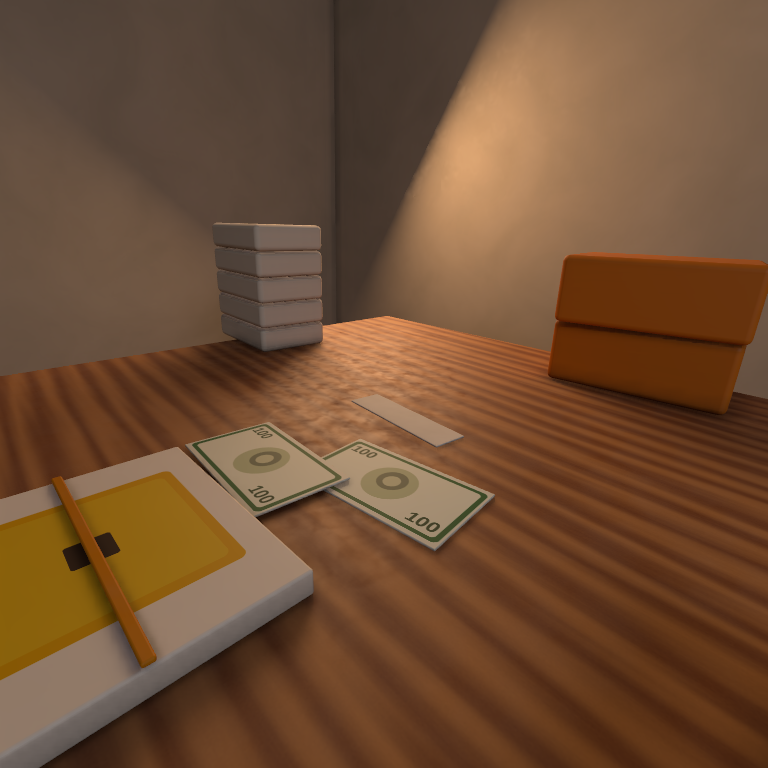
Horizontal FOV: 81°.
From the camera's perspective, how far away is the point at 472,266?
1.977 m

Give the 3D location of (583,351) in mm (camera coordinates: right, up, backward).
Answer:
(406, 66, -905)

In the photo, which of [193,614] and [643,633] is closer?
[193,614]

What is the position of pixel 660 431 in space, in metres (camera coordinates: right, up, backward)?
(0.448, -0.077, -0.721)

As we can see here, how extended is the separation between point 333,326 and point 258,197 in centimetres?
119.7

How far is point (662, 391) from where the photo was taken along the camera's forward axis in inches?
32.71

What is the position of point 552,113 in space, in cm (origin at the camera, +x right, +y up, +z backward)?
(60.6, 97.3, -160.1)

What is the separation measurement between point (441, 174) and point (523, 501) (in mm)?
1822

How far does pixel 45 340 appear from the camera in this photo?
1.765 metres

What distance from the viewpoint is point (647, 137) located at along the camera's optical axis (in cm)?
141.3

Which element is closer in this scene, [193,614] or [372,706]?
[372,706]

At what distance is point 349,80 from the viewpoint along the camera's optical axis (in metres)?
2.265

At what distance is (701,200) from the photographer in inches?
53.11

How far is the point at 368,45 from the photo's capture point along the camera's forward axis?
6.990ft

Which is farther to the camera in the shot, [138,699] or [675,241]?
[675,241]

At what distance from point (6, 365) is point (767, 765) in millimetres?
2223

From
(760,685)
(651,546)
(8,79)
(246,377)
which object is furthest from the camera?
(8,79)

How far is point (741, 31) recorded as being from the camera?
3.969 feet

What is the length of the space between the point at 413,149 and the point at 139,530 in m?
2.093

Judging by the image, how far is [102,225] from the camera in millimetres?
1799

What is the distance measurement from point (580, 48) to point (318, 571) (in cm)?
183.9

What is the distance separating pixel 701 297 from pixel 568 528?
0.525 metres

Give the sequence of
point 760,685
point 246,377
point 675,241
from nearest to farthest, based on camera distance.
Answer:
point 760,685 < point 246,377 < point 675,241
